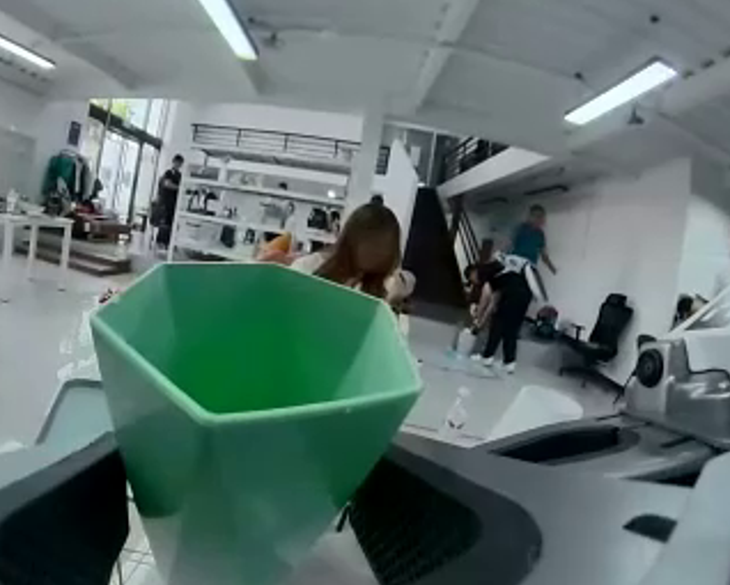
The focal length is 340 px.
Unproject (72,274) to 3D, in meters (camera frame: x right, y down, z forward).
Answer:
(-3.405, -0.173, 3.117)

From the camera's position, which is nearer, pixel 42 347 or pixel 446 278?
pixel 42 347

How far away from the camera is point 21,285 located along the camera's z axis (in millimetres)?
2226

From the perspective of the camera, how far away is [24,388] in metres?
1.139

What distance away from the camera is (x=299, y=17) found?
7.902 feet

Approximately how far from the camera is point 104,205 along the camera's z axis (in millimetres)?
4458

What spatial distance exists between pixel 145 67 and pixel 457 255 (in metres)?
6.527

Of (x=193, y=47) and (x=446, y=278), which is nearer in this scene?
(x=193, y=47)

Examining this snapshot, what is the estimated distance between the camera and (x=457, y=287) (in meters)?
7.082

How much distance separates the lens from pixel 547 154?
4313 mm

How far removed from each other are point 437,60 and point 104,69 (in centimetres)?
373.0

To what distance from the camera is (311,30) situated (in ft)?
8.100

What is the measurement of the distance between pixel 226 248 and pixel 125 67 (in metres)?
2.849

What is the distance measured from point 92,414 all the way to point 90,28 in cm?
407.2

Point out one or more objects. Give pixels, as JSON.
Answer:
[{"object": "cup", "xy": [249, 393]}]

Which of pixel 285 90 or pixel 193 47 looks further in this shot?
pixel 285 90

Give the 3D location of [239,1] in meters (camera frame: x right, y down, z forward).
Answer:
(-0.828, -2.384, 2.149)

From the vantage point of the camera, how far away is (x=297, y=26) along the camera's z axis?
8.084 ft
